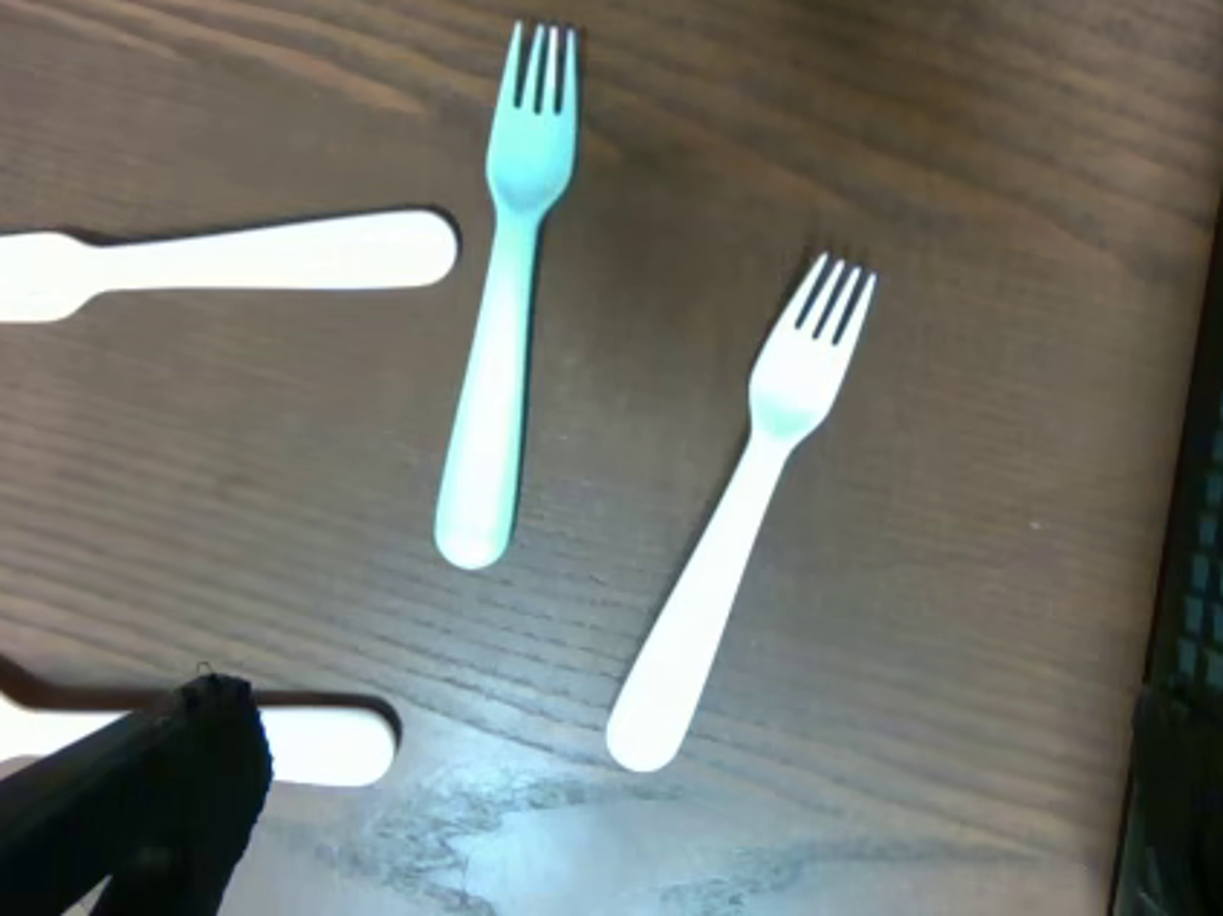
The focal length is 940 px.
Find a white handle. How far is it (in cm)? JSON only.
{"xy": [660, 694], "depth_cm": 28.0}
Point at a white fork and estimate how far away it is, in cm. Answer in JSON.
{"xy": [18, 278], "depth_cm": 27.5}
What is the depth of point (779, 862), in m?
0.28
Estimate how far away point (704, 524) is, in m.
0.28
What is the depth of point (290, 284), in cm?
27.9
